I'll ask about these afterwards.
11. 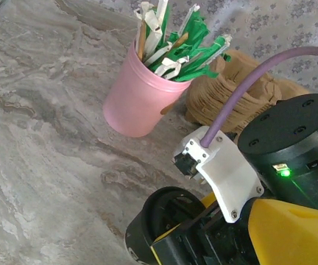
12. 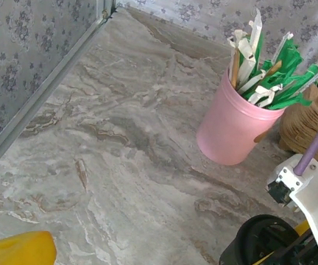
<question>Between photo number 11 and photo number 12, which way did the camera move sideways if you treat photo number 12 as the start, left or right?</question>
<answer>right</answer>
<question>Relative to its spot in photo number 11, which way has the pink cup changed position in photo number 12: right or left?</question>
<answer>right</answer>
